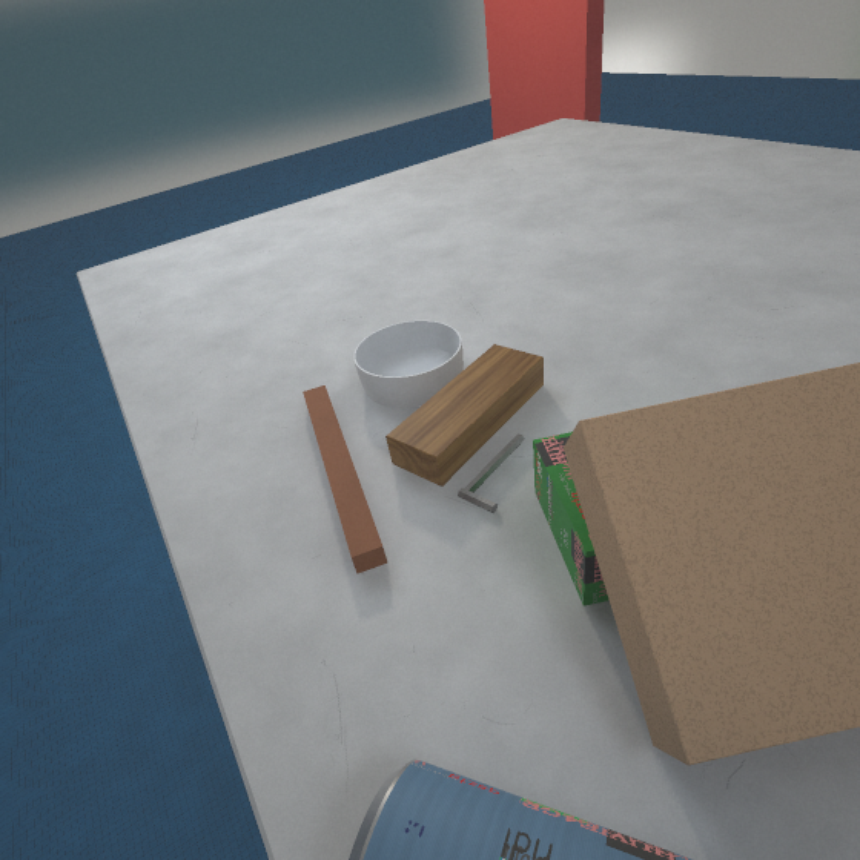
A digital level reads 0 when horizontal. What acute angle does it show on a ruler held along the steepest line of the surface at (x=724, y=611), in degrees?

32 deg

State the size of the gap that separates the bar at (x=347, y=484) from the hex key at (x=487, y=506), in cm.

4.7 centimeters

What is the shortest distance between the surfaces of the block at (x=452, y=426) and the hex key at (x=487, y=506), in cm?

1.3 centimeters

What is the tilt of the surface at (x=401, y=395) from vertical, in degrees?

5 deg

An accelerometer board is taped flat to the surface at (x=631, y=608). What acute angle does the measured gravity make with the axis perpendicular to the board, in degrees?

88 deg

